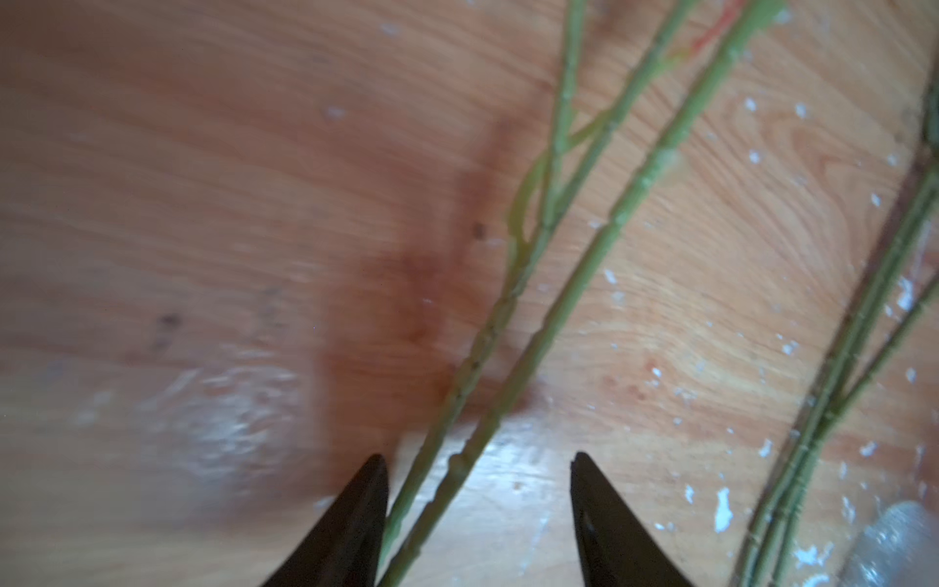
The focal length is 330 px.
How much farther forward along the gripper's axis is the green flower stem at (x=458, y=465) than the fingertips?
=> 0.9 cm
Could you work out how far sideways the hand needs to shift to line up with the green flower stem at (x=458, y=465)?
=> Left by 0.5 cm
